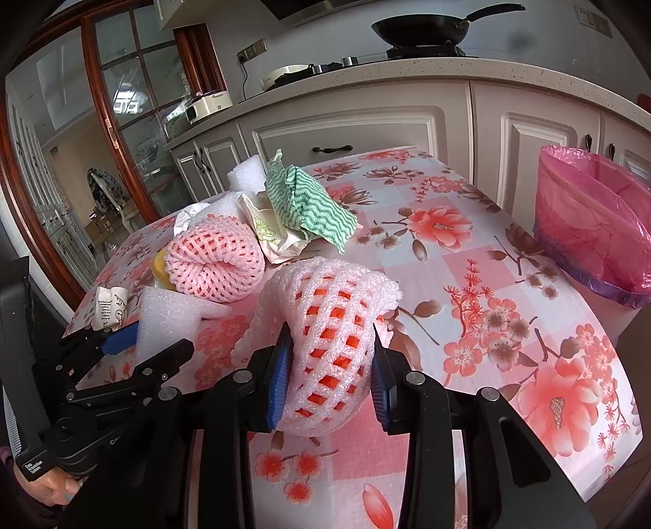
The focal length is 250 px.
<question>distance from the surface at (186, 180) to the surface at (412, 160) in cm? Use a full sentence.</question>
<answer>In the real scene, the surface at (186, 180) and the surface at (412, 160) are separated by 135.0 cm, point to point.</answer>
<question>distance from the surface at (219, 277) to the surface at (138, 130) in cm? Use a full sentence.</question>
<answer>In the real scene, the surface at (219, 277) and the surface at (138, 130) are separated by 165.7 cm, point to point.</answer>
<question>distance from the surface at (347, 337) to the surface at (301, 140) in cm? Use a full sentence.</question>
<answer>In the real scene, the surface at (347, 337) and the surface at (301, 140) are separated by 69.7 cm, point to point.</answer>
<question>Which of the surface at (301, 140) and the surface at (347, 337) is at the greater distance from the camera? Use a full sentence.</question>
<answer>Of the surface at (301, 140) and the surface at (347, 337), the more distant from the viewpoint is the surface at (301, 140).</answer>
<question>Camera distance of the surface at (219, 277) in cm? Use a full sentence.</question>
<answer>The surface at (219, 277) sits 21.3 cm from the camera.</answer>
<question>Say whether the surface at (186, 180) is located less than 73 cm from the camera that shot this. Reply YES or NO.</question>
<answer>NO</answer>
